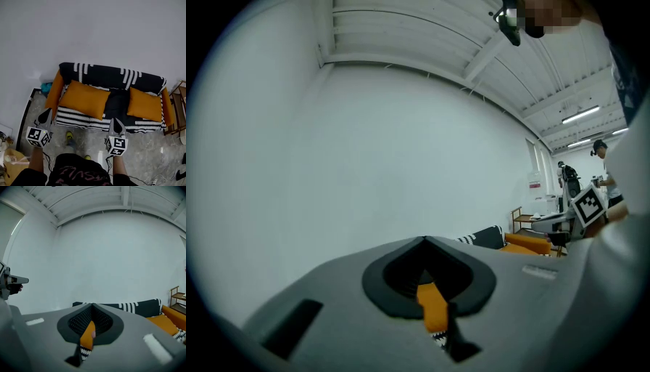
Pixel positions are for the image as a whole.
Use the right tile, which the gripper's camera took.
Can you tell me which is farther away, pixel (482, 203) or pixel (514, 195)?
pixel (514, 195)
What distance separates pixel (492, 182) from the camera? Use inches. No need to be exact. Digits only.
48
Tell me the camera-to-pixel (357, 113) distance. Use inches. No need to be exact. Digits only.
32
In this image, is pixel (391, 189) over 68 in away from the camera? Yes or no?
No.
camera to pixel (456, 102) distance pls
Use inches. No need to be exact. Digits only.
48
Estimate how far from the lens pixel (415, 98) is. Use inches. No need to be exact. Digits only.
40
